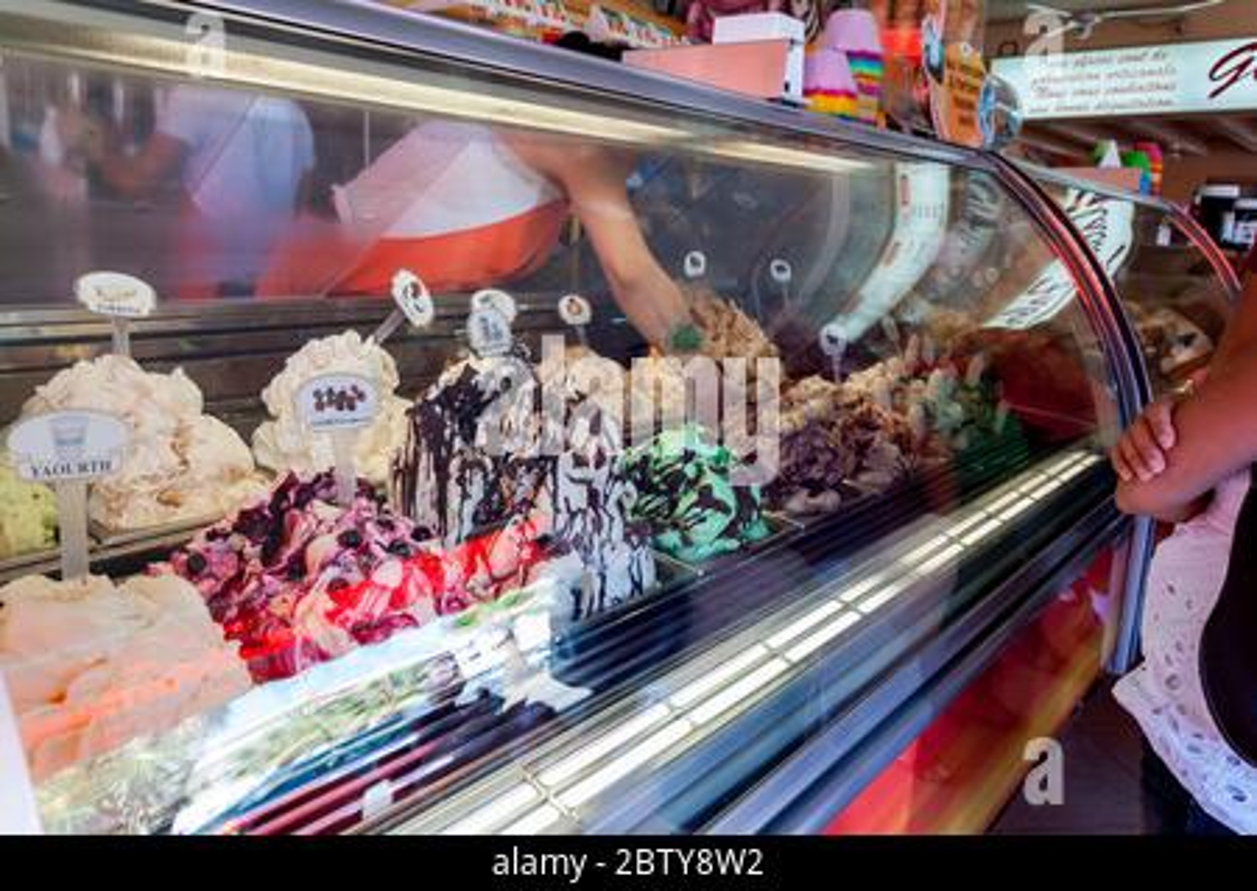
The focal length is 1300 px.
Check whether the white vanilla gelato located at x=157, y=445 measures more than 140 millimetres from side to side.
yes
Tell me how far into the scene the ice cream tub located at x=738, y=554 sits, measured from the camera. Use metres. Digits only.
1.315
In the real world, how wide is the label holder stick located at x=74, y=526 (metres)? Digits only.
0.017
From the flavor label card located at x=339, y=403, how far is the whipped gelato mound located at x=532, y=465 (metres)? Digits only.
0.200
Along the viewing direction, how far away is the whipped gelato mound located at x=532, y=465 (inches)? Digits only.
49.0
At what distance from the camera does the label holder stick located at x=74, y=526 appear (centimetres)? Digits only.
100.8
